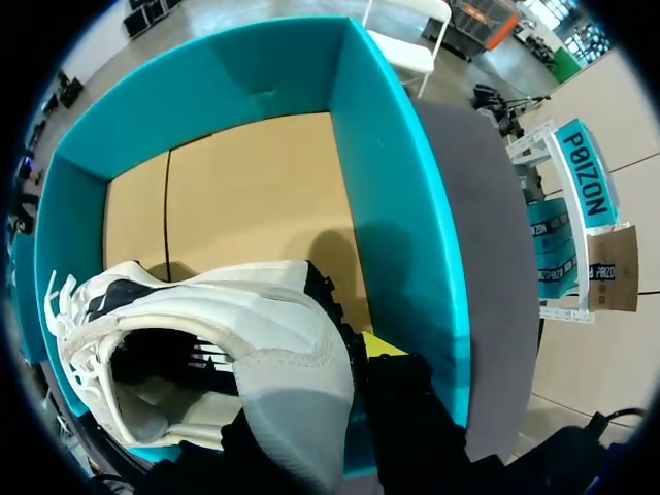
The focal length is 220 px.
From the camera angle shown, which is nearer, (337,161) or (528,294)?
(337,161)

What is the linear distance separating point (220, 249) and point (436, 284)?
0.195 m

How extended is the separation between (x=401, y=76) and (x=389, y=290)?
172.2 cm

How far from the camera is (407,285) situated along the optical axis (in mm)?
120

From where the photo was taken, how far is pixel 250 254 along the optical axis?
197 millimetres

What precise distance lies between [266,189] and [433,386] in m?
0.218

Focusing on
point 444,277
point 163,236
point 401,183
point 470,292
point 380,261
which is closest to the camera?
point 444,277

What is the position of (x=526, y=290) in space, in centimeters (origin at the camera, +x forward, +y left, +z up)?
(25.8, -29.6, -5.9)

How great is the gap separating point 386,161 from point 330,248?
0.366 feet

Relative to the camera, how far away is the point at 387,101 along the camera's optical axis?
94 millimetres

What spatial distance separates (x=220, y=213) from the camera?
0.638 ft

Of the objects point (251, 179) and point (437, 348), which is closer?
point (437, 348)

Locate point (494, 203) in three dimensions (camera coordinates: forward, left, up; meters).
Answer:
(0.259, -0.221, 0.074)

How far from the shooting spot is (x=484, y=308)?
9.42 inches

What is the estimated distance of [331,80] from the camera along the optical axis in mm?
169

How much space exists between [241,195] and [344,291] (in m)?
0.143

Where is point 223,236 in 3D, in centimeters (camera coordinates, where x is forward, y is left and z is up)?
(19.4, 12.1, 1.7)

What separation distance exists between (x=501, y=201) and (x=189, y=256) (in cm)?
41.8

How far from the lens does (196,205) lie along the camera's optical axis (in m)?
0.190

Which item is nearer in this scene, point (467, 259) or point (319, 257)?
point (319, 257)

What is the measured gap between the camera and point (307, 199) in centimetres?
21.0

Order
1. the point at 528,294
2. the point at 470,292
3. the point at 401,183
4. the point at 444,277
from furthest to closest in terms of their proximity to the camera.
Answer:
the point at 528,294 → the point at 470,292 → the point at 401,183 → the point at 444,277

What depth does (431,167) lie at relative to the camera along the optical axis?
0.085m
